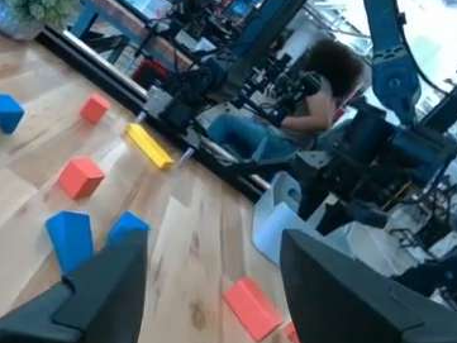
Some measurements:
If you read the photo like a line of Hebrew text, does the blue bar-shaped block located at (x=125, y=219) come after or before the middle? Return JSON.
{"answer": "after"}

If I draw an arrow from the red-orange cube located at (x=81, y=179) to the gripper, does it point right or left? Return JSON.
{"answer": "right"}

